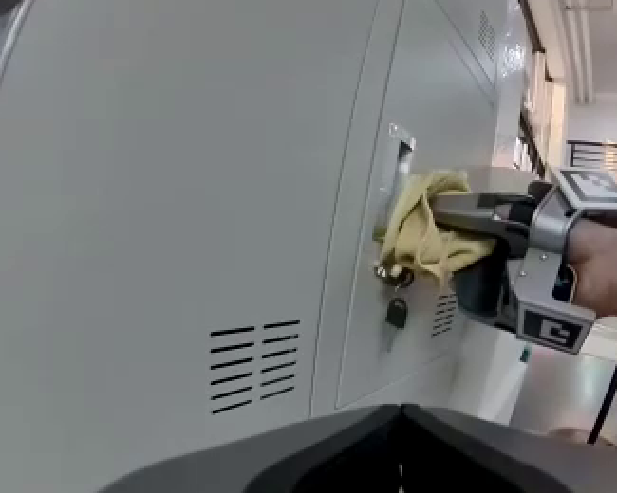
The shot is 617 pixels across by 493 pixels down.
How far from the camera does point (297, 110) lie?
187 millimetres

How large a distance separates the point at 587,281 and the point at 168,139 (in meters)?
0.28

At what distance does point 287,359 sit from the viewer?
0.21 m

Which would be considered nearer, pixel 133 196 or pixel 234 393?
pixel 133 196

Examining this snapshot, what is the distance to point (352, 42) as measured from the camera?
201 mm

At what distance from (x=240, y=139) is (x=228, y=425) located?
18.8 centimetres

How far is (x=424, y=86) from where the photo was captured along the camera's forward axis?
10.41 inches

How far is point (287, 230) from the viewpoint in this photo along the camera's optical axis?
19.9cm

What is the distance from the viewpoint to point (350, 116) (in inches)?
8.45

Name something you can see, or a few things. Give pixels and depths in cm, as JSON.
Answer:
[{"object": "cloth", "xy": [431, 224], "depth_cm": 23.4}]

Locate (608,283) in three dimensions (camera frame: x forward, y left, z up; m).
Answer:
(0.127, -0.203, -0.023)

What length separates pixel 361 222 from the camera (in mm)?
240

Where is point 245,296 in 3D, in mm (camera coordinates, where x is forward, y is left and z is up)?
(186, 41, -32)

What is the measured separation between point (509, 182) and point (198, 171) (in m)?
0.48

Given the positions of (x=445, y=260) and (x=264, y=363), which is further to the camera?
(x=445, y=260)

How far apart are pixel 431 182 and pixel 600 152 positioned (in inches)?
275.53

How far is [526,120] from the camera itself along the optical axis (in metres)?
2.97

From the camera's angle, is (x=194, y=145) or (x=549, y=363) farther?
(x=549, y=363)
